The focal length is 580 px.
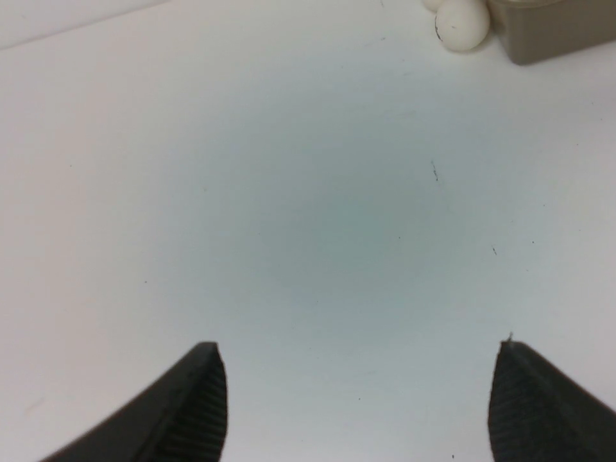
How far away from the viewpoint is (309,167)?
0.413m

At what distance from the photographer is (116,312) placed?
1.273ft

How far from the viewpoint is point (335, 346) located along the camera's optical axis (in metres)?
0.344

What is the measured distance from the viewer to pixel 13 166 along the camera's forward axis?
1.556 ft

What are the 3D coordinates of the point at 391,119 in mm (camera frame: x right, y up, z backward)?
(60, 81, -418)

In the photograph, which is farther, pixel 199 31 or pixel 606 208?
pixel 199 31

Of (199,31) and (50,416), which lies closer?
(50,416)

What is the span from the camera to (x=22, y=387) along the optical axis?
1.234 ft

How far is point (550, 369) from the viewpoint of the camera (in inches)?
3.91

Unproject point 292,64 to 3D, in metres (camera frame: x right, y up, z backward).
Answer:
(-0.012, 0.133, -0.466)

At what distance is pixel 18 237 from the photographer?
0.437m

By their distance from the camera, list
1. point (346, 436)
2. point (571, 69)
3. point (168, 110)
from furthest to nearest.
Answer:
1. point (168, 110)
2. point (571, 69)
3. point (346, 436)

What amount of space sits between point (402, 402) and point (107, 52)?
0.391m

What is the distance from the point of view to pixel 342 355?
34.1 centimetres

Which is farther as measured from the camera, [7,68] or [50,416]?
[7,68]

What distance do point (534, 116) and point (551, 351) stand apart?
167 millimetres

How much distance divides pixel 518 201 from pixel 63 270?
0.311 m

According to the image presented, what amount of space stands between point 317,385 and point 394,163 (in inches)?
6.29

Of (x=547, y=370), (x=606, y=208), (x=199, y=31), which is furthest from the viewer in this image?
(x=199, y=31)

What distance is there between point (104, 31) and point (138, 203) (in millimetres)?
198

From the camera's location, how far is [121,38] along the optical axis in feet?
1.722

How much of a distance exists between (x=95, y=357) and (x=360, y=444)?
0.177m

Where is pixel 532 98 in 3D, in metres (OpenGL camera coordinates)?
(0.157, 0.093, -0.400)
